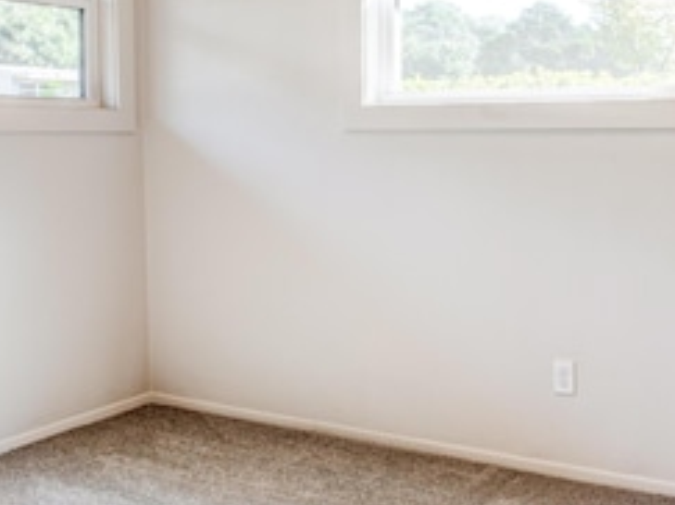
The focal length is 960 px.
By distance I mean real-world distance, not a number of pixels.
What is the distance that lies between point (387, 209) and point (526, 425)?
94 cm

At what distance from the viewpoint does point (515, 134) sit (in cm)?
330

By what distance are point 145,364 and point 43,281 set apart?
712mm

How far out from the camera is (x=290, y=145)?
383cm

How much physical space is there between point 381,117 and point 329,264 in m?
0.63

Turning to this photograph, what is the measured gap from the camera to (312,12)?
3723 mm

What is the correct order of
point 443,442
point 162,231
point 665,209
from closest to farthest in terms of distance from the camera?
point 665,209
point 443,442
point 162,231

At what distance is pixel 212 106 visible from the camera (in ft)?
13.2

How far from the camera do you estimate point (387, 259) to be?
364 cm

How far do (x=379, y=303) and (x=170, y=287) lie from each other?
1.07 m

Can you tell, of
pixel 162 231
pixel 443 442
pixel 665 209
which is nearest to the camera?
pixel 665 209

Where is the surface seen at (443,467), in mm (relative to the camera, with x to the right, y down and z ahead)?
(385, 769, 3470)

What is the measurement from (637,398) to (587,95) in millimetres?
1032

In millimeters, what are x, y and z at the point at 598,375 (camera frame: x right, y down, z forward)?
(892, 419, 3232)

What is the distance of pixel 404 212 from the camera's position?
3.58 meters

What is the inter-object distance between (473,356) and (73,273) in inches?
65.9

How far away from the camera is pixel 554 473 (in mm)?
3350

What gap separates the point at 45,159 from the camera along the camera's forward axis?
12.6 feet

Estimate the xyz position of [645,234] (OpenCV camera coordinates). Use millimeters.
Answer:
(1014, -60, 3079)

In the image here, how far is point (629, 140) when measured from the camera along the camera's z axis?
3.07 metres

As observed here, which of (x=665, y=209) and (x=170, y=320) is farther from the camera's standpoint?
(x=170, y=320)

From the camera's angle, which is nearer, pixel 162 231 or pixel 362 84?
pixel 362 84

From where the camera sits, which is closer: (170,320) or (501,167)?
(501,167)
